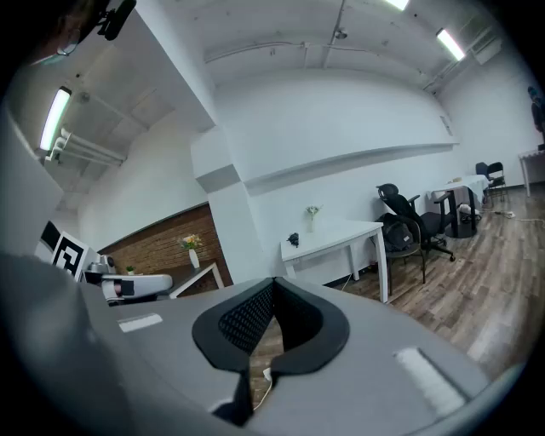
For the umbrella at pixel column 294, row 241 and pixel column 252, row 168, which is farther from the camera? pixel column 252, row 168
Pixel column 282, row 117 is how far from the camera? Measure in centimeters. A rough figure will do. roughly 128 cm
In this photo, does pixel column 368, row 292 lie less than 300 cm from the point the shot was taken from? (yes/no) yes
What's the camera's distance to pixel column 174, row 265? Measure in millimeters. roughly 1469 mm
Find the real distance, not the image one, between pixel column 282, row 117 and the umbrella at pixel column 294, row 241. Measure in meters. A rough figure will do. roughly 1.38 m
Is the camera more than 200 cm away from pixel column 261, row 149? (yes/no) no
